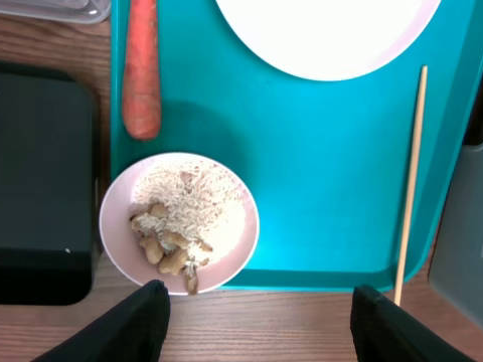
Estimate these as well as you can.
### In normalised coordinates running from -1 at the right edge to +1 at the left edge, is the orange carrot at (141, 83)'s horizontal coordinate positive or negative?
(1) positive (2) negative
1

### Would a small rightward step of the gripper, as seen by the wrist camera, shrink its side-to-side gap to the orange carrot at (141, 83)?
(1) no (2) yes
1

